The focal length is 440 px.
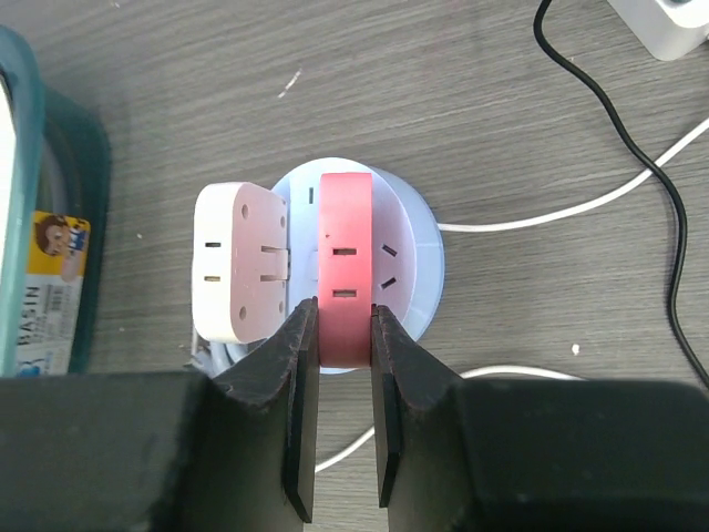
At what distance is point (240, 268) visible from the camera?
17.0 centimetres

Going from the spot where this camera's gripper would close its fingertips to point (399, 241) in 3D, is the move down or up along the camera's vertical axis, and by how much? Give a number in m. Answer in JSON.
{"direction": "up", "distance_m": 0.028}

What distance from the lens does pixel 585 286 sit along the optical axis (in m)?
0.23

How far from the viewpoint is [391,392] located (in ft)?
0.28

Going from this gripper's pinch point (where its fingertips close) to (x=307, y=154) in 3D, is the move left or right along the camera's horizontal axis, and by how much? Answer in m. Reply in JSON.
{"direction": "left", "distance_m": 0.029}

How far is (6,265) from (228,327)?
0.598 ft

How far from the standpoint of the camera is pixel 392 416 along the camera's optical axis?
8.3cm

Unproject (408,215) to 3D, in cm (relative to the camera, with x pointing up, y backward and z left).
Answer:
(2.0, -17.4, -2.1)

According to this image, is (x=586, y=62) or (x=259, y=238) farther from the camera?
(x=586, y=62)

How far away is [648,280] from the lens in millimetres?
222

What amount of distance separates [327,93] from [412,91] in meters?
0.06

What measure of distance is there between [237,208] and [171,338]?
18.9cm

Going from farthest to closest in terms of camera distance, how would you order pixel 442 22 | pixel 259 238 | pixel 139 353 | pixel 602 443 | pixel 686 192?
1. pixel 139 353
2. pixel 442 22
3. pixel 686 192
4. pixel 259 238
5. pixel 602 443

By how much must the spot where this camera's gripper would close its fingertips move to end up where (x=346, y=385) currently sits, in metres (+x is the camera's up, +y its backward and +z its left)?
(-0.057, -0.122, 0.003)

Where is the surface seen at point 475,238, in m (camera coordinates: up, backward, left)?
(0.015, -0.249, -0.069)

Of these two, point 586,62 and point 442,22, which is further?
point 442,22

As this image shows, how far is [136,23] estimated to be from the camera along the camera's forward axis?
1.098 ft

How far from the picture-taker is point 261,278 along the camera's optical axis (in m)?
0.19

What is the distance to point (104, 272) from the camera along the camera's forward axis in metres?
0.34

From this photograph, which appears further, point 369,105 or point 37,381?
point 369,105

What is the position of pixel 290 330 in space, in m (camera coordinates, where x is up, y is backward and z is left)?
(-0.017, -0.116, 0.017)

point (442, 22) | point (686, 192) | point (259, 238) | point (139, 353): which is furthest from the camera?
point (139, 353)

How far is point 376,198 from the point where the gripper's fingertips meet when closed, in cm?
5.6

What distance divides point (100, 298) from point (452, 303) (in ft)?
0.89

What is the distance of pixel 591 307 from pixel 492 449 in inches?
8.79

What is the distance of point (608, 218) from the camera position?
0.748ft

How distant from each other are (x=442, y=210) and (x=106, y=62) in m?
0.29
